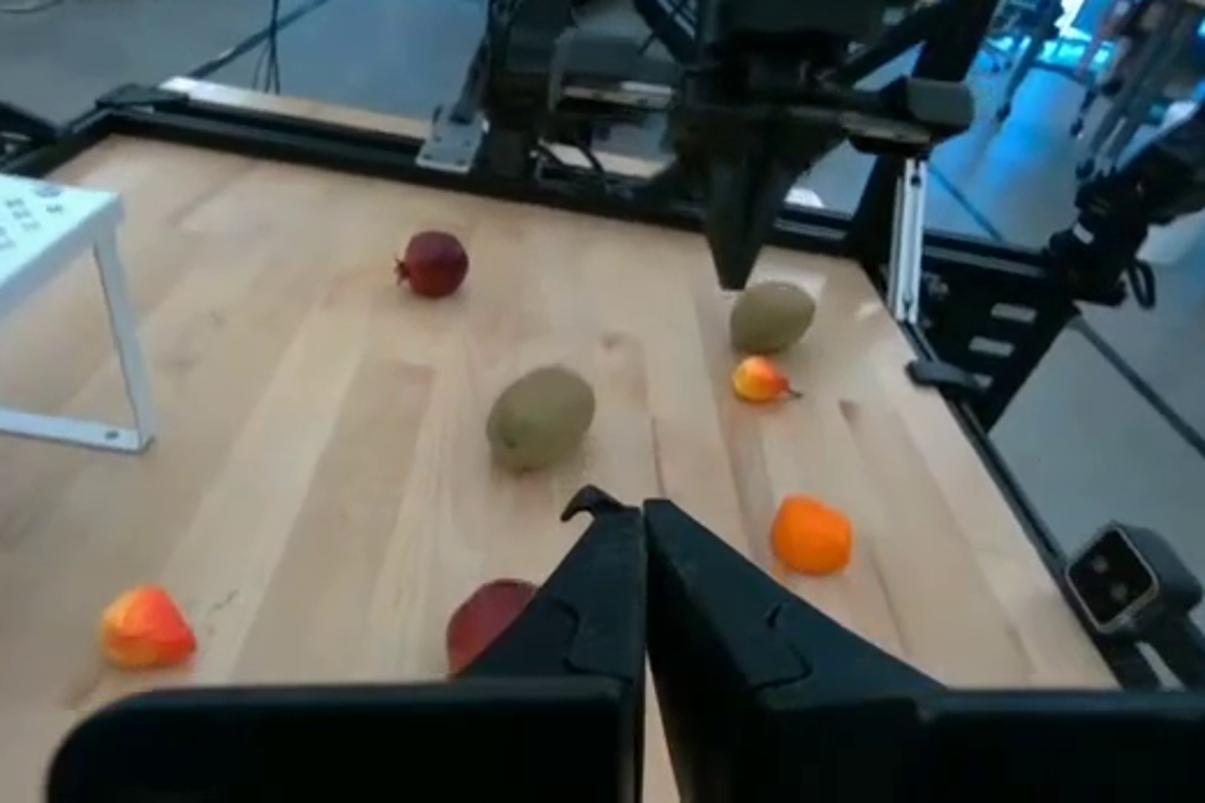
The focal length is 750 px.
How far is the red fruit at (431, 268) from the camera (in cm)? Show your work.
True span ≈ 4.7 cm
Opposite edges: (419, 293), (448, 235)
Span in the image = sqrt((448 - 419)^2 + (293 - 235)^2) = 65 px
Distance from the camera = focal length * true span / span in the image = 750 * 4.7 / 65 = 54.2 cm
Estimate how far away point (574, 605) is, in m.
0.072
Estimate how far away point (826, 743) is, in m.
0.047
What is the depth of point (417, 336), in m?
0.511
